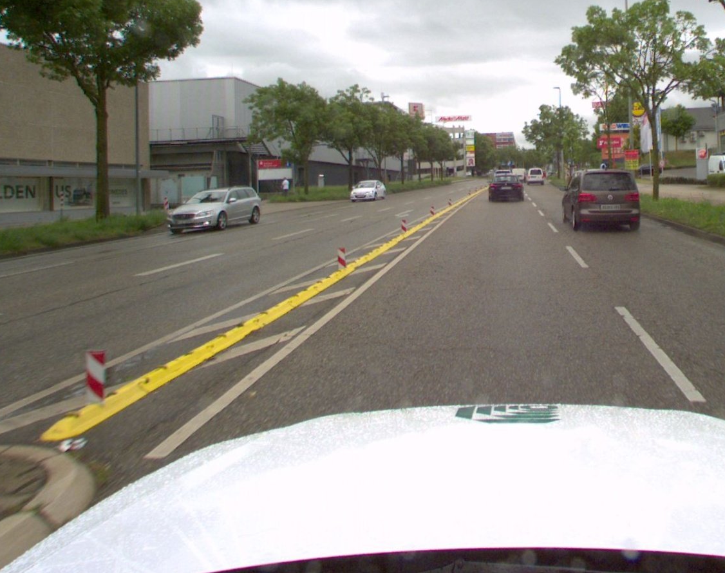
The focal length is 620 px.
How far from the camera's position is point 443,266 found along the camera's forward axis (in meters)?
10.5

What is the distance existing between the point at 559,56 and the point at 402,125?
40.1 m

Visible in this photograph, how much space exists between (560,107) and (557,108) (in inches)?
13.8

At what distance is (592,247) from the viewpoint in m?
12.2

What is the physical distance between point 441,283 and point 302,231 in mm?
11602

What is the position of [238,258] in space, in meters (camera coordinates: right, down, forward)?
(-2.46, -0.64, 14.03)

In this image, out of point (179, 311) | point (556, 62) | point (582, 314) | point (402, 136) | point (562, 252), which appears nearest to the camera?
point (582, 314)

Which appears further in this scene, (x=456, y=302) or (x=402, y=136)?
(x=402, y=136)

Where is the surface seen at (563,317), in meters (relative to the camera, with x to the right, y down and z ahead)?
(2.14, 0.35, 6.55)

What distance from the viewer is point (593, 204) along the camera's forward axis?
14384 millimetres

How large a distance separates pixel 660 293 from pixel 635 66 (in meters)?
15.2

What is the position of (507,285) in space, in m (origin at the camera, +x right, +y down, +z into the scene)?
(1.98, 0.02, 8.44)

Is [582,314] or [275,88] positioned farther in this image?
[275,88]

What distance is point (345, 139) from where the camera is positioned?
5202cm

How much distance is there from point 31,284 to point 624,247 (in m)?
10.9

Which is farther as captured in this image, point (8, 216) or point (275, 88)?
point (275, 88)

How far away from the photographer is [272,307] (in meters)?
8.21

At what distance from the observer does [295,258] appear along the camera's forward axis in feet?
43.0

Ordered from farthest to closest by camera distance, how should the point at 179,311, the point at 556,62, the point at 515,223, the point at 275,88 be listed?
the point at 275,88
the point at 556,62
the point at 515,223
the point at 179,311

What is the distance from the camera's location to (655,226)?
15.8 meters

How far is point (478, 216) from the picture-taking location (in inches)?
853

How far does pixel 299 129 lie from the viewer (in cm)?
5428

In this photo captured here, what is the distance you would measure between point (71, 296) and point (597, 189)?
35.5 ft
